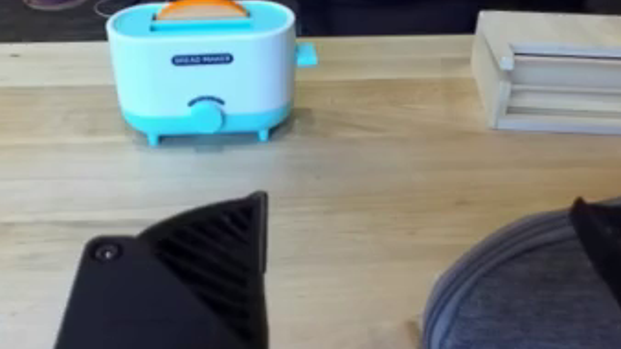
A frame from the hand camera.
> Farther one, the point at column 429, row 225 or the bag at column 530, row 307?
the point at column 429, row 225
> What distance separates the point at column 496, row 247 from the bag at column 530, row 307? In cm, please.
3.0 centimetres
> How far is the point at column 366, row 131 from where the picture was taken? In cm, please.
51.0 centimetres
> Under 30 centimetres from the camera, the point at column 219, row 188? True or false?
false
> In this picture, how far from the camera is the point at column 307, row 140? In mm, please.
499 millimetres
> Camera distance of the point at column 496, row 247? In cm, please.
29.9 centimetres
